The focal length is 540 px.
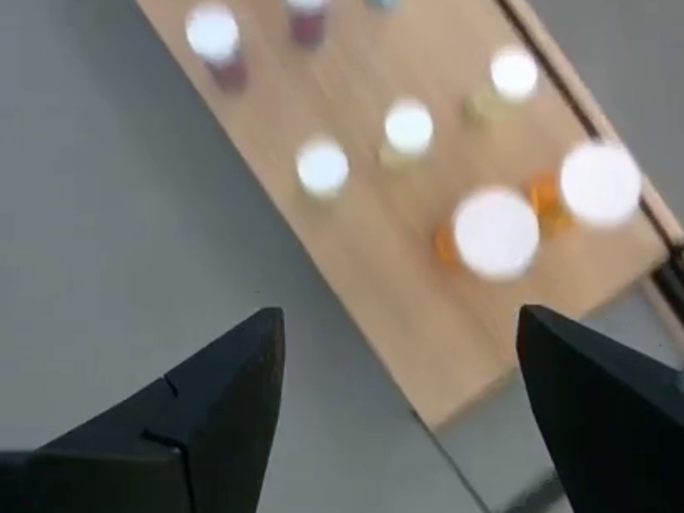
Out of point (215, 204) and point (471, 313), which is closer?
point (471, 313)

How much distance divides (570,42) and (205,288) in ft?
3.883

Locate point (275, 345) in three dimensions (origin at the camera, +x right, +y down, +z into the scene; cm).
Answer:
(-1.2, 1.6, 9.6)

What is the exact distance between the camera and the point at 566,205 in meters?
0.280

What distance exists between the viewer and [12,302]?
0.371 m

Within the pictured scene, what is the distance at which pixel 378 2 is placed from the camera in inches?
13.63

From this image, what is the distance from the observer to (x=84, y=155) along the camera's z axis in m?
0.379

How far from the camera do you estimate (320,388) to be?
37.6cm

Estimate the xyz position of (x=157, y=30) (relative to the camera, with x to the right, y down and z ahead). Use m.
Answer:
(-0.116, -0.143, 0.343)

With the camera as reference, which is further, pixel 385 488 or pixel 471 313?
pixel 385 488

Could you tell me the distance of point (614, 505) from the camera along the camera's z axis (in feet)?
0.243

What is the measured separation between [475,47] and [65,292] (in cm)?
31.9

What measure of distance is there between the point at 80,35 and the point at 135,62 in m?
0.043

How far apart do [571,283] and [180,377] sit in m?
0.315

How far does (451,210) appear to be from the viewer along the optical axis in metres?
0.342

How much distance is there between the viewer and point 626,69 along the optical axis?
1.239 meters

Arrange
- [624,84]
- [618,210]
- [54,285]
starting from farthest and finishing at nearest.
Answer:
[624,84] > [54,285] > [618,210]

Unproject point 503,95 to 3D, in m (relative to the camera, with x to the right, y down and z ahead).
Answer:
(0.088, -0.087, 0.288)

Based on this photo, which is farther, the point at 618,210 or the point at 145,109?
the point at 145,109

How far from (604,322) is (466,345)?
122 mm

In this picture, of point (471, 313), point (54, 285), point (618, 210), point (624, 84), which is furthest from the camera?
point (624, 84)

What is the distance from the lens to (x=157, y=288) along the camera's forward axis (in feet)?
1.233

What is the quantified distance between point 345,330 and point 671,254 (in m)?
0.226
